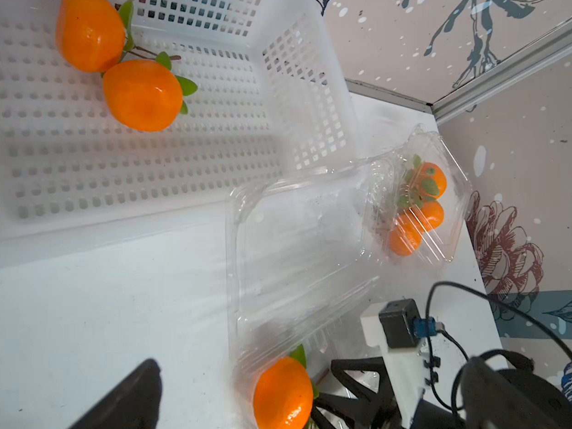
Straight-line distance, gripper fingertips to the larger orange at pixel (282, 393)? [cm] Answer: 21 cm
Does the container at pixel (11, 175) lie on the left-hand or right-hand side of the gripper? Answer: left
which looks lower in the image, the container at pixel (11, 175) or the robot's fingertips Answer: the robot's fingertips
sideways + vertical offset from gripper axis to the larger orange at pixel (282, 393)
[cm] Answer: 2 cm left / 18 cm down
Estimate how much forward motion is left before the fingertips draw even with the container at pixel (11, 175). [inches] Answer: 6 in
